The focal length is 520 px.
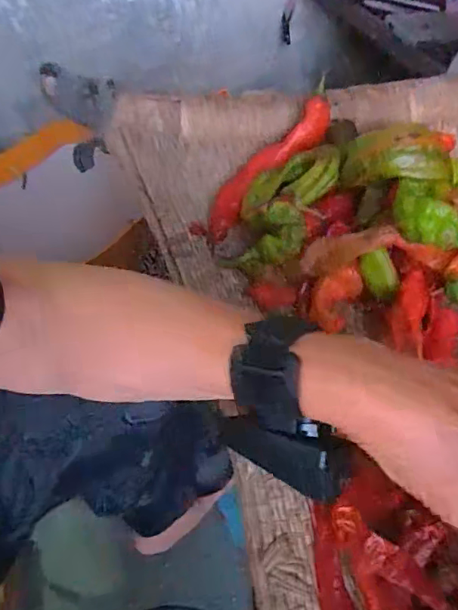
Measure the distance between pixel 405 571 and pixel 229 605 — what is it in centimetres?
44.6

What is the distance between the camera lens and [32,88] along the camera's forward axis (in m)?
0.761

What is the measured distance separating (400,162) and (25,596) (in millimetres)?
661

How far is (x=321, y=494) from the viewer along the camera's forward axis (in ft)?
0.850

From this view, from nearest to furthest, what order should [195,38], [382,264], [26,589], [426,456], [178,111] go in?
[426,456], [382,264], [178,111], [26,589], [195,38]

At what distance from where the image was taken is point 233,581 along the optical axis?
2.140ft

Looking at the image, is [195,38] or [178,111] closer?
[178,111]

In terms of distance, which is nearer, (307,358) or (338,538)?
(307,358)

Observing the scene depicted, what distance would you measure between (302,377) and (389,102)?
0.304 meters

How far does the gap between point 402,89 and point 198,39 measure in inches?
19.50

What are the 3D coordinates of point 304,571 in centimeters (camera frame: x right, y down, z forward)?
(4.1, 14.5, 28.0)

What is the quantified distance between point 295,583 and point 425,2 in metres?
0.825

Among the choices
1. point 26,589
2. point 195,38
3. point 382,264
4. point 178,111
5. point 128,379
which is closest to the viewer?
point 128,379

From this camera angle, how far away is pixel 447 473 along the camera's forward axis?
0.221m

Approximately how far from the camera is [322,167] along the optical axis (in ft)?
1.243

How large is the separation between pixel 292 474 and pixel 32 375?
0.156 metres

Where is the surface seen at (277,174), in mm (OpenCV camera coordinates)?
(39, -106, 418)

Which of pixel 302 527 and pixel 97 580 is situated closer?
pixel 302 527

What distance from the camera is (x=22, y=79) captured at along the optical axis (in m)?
0.746

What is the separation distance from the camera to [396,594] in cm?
26.7

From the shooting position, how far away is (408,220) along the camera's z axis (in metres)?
0.352

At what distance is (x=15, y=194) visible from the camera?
706 mm

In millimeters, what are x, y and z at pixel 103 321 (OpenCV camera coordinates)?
(-67, 9, 276)
